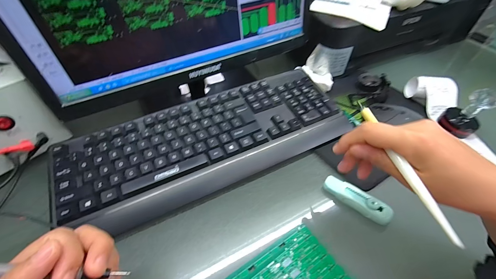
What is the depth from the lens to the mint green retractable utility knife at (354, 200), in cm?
30.8
